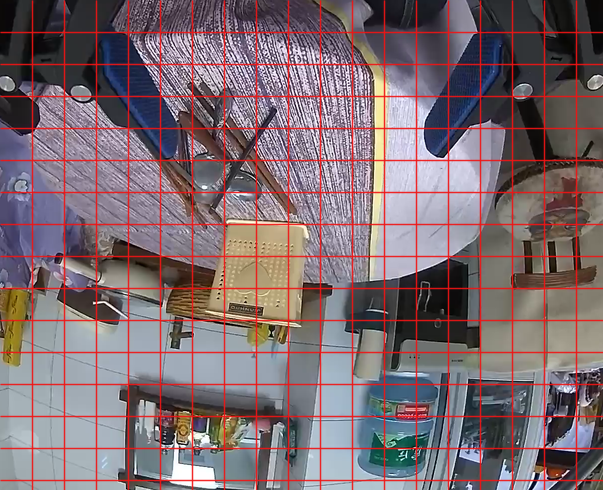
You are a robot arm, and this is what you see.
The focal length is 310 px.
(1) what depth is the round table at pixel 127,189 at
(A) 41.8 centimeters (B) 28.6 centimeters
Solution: A
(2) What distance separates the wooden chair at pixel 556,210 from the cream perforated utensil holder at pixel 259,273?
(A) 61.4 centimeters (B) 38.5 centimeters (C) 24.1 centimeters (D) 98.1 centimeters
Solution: A
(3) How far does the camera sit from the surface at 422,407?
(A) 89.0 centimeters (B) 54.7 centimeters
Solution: A
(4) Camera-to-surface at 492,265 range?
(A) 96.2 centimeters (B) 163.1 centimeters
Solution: A
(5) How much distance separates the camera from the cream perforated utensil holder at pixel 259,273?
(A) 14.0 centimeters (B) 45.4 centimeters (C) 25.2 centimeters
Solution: B
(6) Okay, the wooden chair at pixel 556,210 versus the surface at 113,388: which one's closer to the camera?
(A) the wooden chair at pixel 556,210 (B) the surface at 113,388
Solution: A
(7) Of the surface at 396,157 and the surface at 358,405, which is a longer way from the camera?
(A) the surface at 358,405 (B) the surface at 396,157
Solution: A
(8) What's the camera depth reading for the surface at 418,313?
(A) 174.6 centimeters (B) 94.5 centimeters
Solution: B
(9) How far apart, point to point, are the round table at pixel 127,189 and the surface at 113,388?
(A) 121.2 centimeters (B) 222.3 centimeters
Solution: A
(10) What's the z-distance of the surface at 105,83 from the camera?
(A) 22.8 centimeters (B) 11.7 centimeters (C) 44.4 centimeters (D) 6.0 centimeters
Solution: D
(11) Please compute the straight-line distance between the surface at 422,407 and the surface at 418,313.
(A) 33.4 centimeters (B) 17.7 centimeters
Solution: A
